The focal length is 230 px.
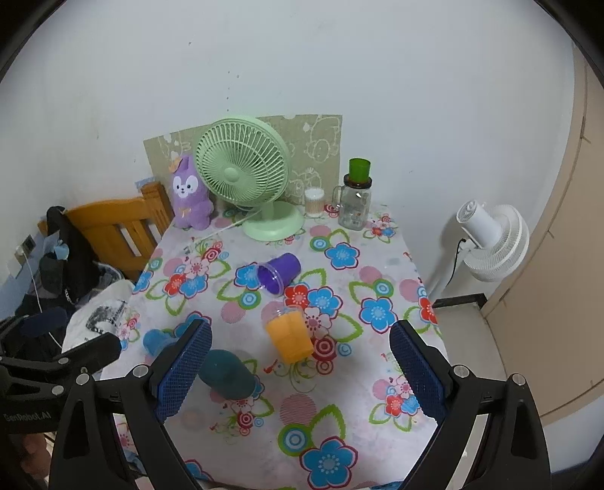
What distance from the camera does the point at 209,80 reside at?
17.45 inches

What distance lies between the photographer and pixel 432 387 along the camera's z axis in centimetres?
6.7

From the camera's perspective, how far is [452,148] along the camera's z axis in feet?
1.856

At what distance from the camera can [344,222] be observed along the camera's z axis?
0.617m

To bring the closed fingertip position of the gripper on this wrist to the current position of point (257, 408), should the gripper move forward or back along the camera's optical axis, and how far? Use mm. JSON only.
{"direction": "forward", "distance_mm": 186}

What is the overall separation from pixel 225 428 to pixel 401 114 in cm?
81.9

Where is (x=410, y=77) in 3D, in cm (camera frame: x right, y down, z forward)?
(29.6, -48.5, 43.1)

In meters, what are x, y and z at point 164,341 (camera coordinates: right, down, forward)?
(-0.228, 0.140, 0.325)

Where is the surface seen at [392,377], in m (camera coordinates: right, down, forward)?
(0.158, 0.207, 0.339)

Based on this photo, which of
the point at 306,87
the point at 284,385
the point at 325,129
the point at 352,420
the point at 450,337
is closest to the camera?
the point at 352,420

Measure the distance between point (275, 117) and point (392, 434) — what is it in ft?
2.425

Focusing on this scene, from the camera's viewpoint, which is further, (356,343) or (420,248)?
(420,248)

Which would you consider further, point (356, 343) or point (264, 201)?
point (264, 201)

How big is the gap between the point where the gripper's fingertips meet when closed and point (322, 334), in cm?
30.3

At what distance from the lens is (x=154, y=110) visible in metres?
0.475

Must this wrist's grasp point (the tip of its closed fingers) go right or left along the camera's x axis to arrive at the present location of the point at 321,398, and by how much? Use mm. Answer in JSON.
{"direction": "right", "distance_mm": 33}

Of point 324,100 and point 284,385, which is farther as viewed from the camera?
point 324,100

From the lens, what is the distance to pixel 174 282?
512 mm

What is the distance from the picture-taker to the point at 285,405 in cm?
31.8

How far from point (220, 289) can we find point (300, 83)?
0.544m

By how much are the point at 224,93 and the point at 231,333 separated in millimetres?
585

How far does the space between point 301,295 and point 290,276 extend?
46 mm

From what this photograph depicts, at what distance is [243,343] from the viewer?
1.315 ft

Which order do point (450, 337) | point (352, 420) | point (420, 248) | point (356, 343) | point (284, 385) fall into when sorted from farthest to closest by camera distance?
1. point (450, 337)
2. point (420, 248)
3. point (356, 343)
4. point (284, 385)
5. point (352, 420)

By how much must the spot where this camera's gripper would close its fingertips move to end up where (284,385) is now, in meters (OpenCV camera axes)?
(-0.026, 0.175, 0.215)

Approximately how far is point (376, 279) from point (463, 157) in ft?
1.788

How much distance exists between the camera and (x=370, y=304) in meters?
0.452
